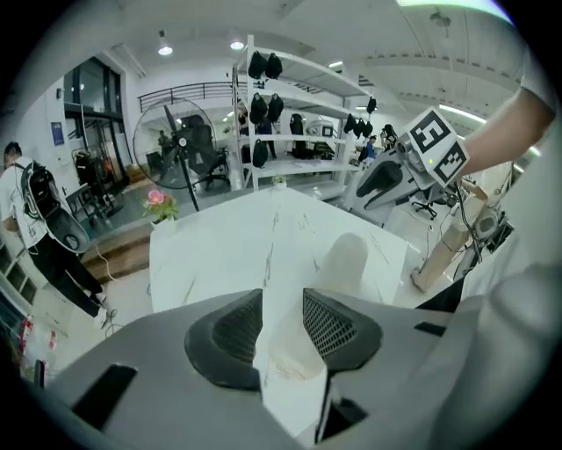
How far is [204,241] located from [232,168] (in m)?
2.328

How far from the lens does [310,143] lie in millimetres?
2600

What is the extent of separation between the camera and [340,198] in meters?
2.369

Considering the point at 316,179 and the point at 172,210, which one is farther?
the point at 316,179

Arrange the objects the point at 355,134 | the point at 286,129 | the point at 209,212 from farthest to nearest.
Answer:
the point at 286,129, the point at 355,134, the point at 209,212

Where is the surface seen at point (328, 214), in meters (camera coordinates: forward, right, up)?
(0.518, 0.187, 0.044)

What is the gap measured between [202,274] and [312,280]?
0.262 m

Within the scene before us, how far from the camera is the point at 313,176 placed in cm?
258.0

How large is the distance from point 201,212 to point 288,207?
376 millimetres

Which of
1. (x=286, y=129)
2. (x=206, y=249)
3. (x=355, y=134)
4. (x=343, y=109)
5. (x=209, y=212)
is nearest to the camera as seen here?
(x=206, y=249)

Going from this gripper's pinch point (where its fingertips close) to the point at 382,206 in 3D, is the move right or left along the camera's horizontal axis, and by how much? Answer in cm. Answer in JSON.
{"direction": "right", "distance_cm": 16.5}

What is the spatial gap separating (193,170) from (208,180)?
32.4 centimetres

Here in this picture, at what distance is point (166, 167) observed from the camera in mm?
837

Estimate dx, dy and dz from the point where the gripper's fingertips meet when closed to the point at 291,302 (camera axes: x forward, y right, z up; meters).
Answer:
(0.132, 0.009, -0.102)

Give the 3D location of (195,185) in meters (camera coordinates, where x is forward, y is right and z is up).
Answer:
(2.040, -1.529, 0.703)

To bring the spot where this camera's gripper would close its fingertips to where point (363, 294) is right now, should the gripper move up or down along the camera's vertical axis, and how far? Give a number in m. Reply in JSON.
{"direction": "down", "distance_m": 0.101}

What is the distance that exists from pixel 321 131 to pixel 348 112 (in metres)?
0.500

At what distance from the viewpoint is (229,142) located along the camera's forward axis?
199.3 centimetres

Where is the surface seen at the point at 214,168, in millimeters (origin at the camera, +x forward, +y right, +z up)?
(1924, -1098, 921)

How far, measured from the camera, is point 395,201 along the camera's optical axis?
183 millimetres

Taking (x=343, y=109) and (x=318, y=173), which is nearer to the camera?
(x=343, y=109)

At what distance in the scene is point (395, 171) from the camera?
19.1 centimetres

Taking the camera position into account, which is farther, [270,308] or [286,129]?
[286,129]

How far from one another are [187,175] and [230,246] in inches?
46.71

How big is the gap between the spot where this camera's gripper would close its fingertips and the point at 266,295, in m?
0.177

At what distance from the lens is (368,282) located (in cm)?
27.0

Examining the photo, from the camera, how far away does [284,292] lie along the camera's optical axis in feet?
0.857
